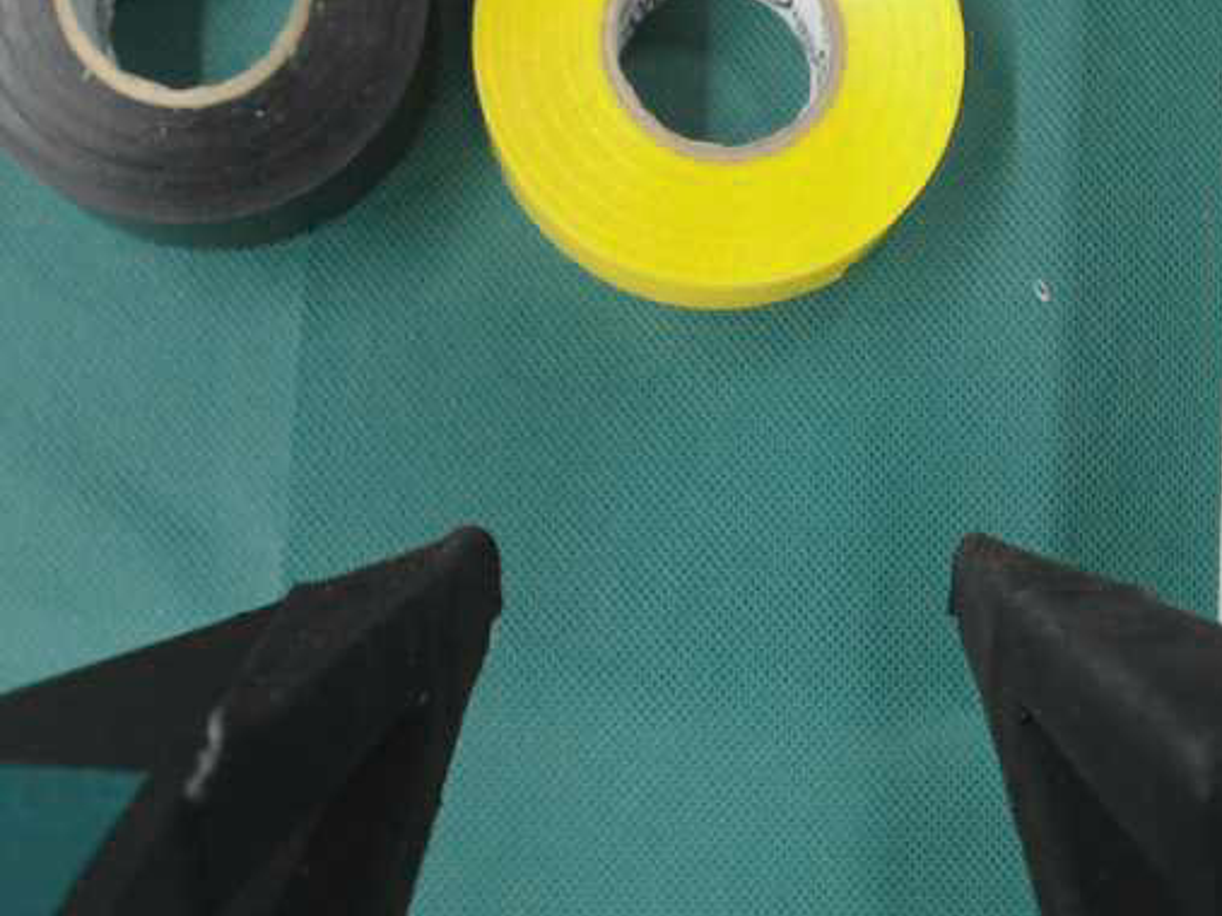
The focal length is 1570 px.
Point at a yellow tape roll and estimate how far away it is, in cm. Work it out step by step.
Position in the image: (683, 222)
Edge pixels: (485, 112), (958, 112)
Apparent span = 958 - 485 = 473 px
Physical span ≈ 7.0 cm
Distance = focal length · physical span / apparent span = 1570 · 7.0 / 473 = 23.2 cm
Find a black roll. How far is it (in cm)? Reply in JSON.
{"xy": [249, 157], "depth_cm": 22.6}
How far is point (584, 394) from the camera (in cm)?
24.6
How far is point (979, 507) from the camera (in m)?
0.250
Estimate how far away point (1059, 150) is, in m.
0.255
